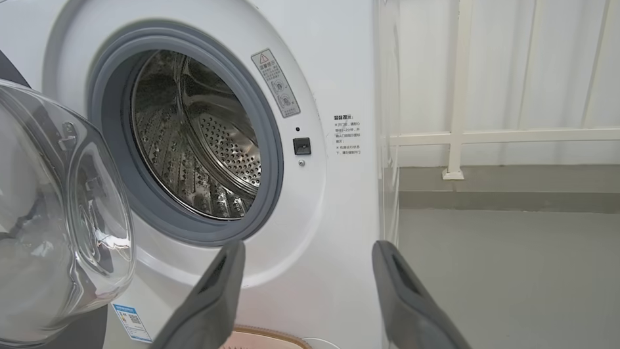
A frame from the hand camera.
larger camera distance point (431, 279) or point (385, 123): Point (431, 279).
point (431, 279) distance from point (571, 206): 0.615 m.
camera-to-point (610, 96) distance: 1.155 m.
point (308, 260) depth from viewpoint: 0.466 m.
